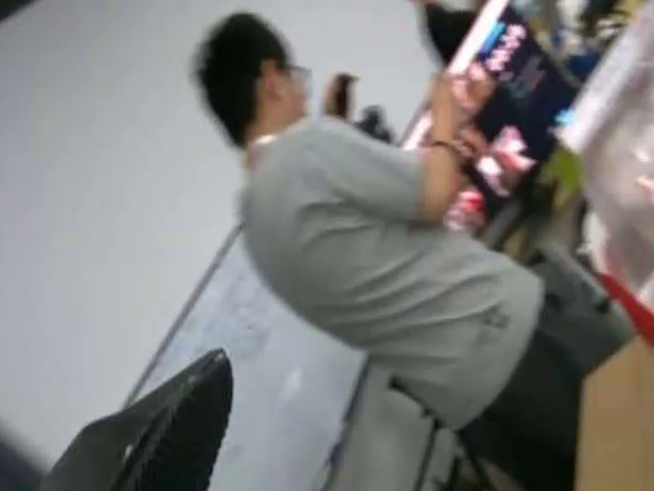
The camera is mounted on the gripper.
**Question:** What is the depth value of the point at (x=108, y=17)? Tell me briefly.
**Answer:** Approximately 331.0 centimetres.

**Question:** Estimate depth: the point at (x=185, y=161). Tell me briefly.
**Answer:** Somewhere near 315.3 centimetres.

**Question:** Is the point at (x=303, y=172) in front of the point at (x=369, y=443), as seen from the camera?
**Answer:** Yes

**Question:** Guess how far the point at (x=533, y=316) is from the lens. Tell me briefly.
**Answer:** 106.9 centimetres from the camera.

